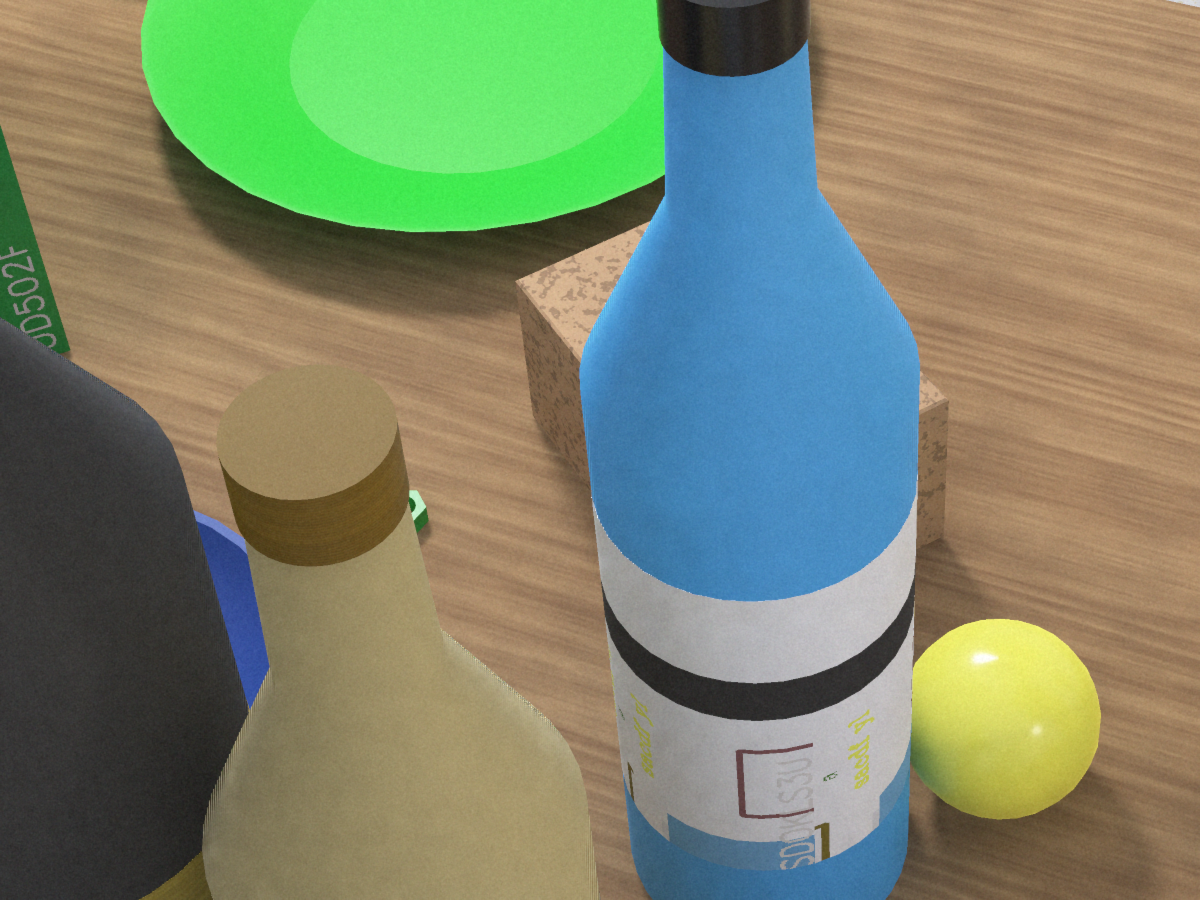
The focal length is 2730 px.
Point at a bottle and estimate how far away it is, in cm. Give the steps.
Position in the image: (754, 494)
Edges: (587, 450), (917, 450)
Apparent size = 917 - 587 = 330 px
Physical size ~ 7.4 cm
Depth = focal length * physical size / apparent size = 2730 * 7.4 / 330 = 61.2 cm
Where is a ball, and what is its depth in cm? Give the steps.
Position in the image: (1002, 719)
Edges: (1003, 818), (1008, 620)
Apparent size = sqrt((1008 - 1003)**2 + (818 - 620)**2) = 198 px
Physical size ~ 5.2 cm
Depth = focal length * physical size / apparent size = 2730 * 5.2 / 198 = 71.7 cm
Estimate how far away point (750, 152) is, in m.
0.542
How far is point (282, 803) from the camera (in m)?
0.500
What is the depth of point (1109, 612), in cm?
79.1
